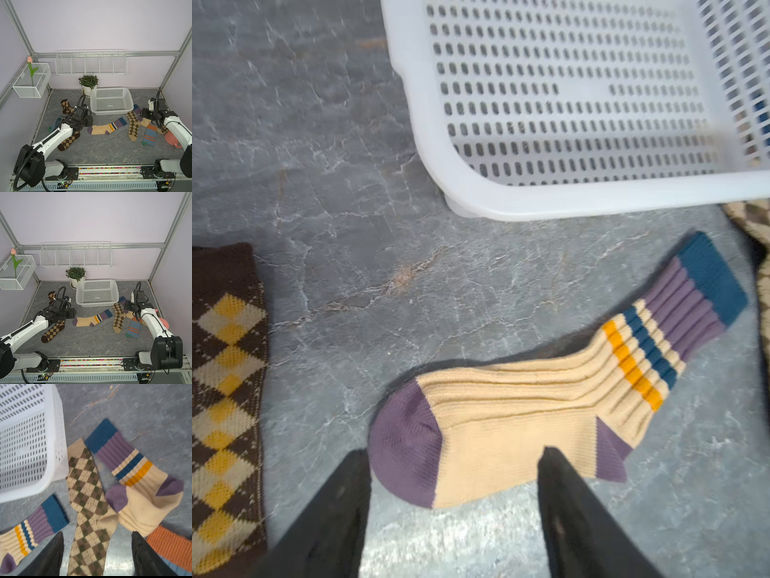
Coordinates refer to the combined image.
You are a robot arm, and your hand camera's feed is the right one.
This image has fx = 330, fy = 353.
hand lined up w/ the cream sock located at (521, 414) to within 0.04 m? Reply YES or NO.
NO.

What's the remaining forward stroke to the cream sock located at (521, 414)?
About 9.8 cm.

